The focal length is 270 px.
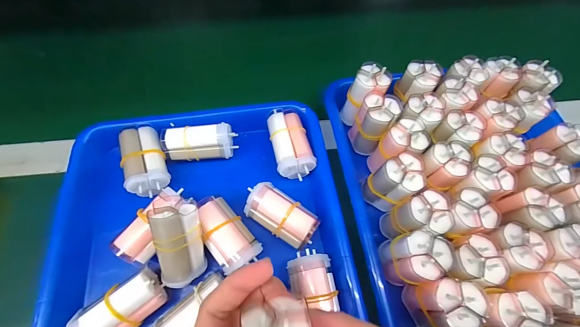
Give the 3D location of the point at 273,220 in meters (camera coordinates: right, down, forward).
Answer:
(-0.014, 0.050, 0.234)

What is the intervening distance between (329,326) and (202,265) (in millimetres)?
128

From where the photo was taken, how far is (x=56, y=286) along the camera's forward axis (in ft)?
0.69

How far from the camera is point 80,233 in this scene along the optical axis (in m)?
0.24

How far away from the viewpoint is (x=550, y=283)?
0.19 metres

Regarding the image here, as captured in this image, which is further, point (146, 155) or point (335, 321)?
point (146, 155)

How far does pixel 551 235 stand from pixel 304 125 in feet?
0.72

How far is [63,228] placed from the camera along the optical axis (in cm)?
22.8

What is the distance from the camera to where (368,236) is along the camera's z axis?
0.23 meters

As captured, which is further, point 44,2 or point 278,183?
point 44,2

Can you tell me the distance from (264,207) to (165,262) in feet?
0.29

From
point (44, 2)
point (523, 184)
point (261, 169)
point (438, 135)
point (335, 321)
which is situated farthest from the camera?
point (44, 2)

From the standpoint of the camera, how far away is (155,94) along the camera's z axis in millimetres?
703

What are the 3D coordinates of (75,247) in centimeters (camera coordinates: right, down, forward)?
(-18.6, 7.3, 23.2)

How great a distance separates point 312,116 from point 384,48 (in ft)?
3.77

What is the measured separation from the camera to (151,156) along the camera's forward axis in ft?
0.84

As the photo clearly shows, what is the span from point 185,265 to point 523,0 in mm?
1970

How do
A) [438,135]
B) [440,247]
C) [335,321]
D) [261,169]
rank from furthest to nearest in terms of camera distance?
[261,169] > [438,135] > [440,247] > [335,321]

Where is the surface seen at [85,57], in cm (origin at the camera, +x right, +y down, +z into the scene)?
(-44.4, -23.1, 58.2)

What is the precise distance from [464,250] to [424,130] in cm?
10.2

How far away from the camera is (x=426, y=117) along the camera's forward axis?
0.822 feet

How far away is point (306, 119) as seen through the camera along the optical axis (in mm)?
286

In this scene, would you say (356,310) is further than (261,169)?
No
